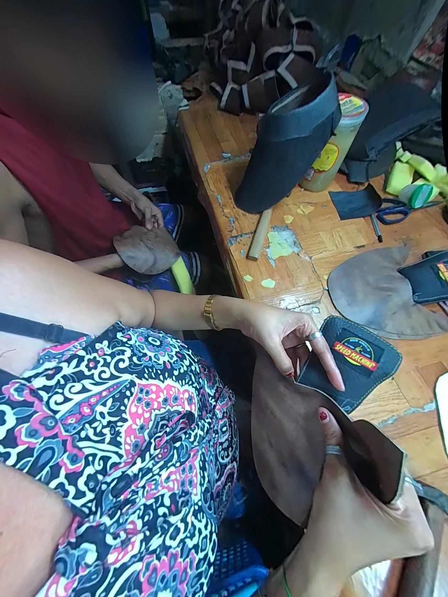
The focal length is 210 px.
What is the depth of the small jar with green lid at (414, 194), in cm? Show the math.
Endpoints: (398, 195), (435, 195)
Physical size ≈ 8.9 cm
Size in pixels = 435 - 398 = 37 px
Depth = focal length * physical size / size in pixels = 210 * 8.9 / 37 = 50.5 cm
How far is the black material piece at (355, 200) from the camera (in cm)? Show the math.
Endpoints: (334, 207), (381, 197)
Physical size ≈ 12.1 cm
Size in pixels = sqrt((381 - 334)^2 + (207 - 197)^2) = 48 px
Depth = focal length * physical size / size in pixels = 210 * 12.1 / 48 = 52.9 cm
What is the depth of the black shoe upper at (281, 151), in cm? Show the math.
Endpoints: (332, 73), (239, 209)
Physical size ≈ 36.8 cm
Size in pixels = sqrt((332 - 239)^2 + (209 - 73)^2) = 165 px
Depth = focal length * physical size / size in pixels = 210 * 36.8 / 165 = 46.8 cm
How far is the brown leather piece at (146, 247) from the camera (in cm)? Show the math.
Endpoints: (116, 250), (179, 250)
Physical size ≈ 19.6 cm
Size in pixels = 179 - 116 = 63 px
Depth = focal length * physical size / size in pixels = 210 * 19.6 / 63 = 65.3 cm
